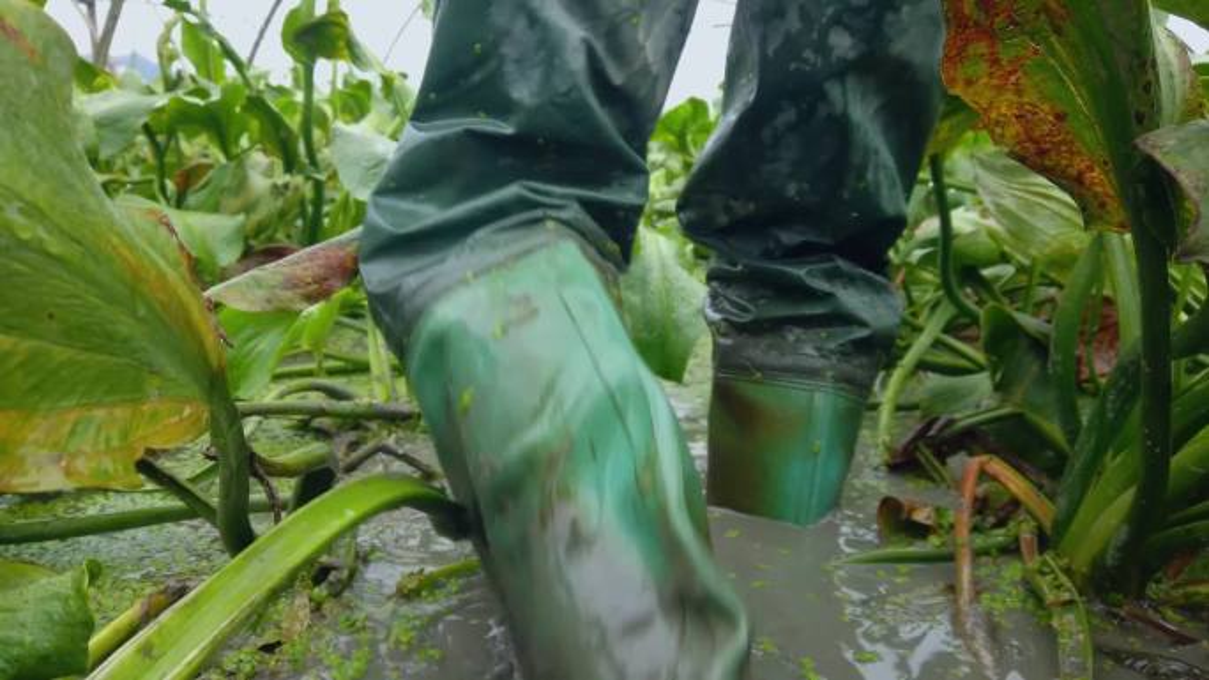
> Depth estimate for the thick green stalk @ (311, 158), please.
8ft
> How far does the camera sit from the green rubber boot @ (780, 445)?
6ft
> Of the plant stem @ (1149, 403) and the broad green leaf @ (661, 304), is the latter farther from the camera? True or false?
True
